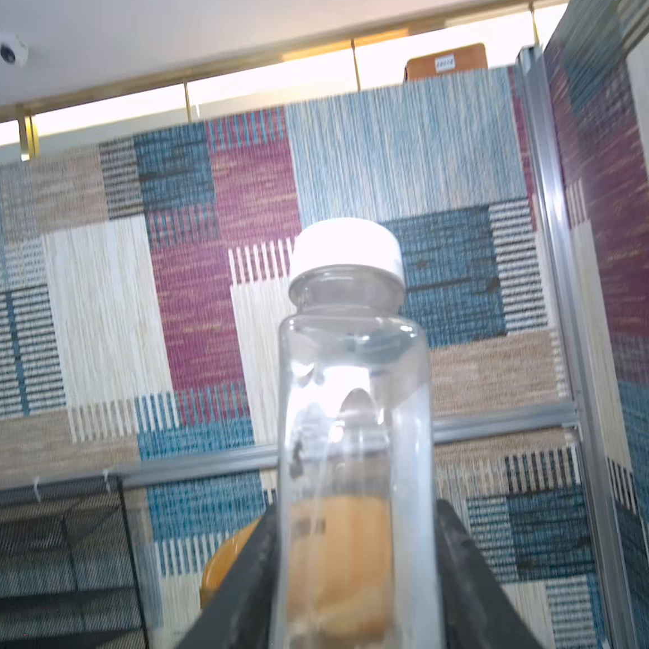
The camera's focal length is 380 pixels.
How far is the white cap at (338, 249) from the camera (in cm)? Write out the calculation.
Actual size ~ 2.8 cm
Opposite edges: (294, 248), (400, 251)
Size in the image = sqrt((400 - 294)**2 + (251 - 248)**2) = 106 px
Depth = focal length * actual size / size in the image = 380 * 2.8 / 106 = 10.0 cm
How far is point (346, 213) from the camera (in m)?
0.646
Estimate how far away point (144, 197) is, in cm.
66.1
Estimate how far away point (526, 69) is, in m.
0.624
